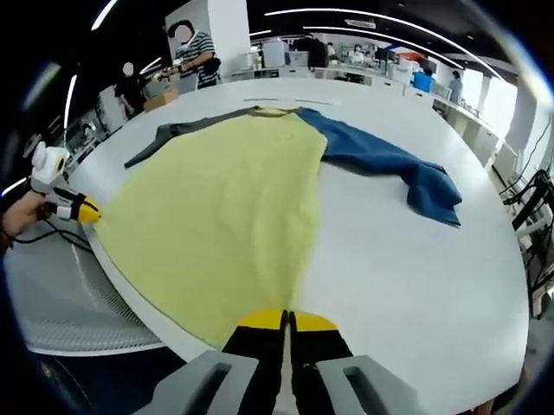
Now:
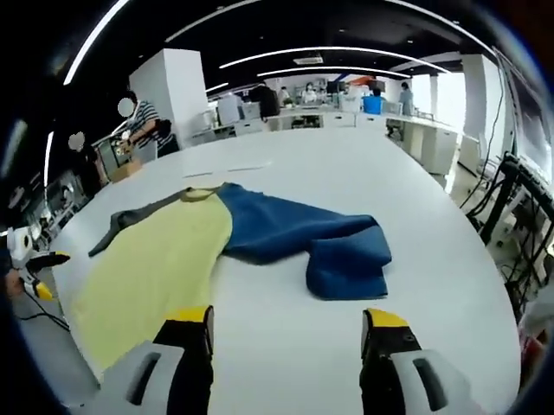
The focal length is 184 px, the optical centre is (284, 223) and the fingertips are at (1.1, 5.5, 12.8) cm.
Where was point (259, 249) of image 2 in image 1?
[364, 161]
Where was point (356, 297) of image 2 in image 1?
[442, 221]
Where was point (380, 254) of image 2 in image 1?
[457, 194]
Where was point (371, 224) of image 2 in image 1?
[443, 172]
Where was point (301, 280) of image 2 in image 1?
[402, 195]
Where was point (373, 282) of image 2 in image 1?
[450, 213]
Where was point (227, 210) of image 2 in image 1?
[313, 127]
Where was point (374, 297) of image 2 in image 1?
[452, 224]
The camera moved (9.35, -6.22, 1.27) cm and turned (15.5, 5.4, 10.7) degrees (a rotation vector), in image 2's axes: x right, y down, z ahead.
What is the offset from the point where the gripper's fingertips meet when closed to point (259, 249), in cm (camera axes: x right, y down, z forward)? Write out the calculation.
Match in image 1: (364, 161)
Lens distortion: too large to triangulate
Depth: about 20.8 cm
Right of the camera = (x - centre x) * depth / focal length = (259 - 284) * 20.8 / 184 = -2.8 cm
Down from the camera = (y - centre y) * depth / focal length = (249 - 223) * 20.8 / 184 = 2.9 cm
From the fingertips = (right, down, depth) - fingertips = (-2.8, 2.9, 20.8) - (1.1, 5.5, 12.8) = (-3.9, -2.6, 8.0) cm
Between the fingers? no
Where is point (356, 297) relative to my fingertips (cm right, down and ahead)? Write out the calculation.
Match in image 1: (442, 221)
Lens distortion: too large to triangulate
Depth: about 14.9 cm
Right of the camera: about 6.6 cm
Down from the camera: about 6.8 cm
From the fingertips = (right, down, depth) - fingertips = (6.6, 6.8, 14.9) - (1.1, 5.5, 12.8) = (5.5, 1.3, 2.1) cm
Between the fingers? no
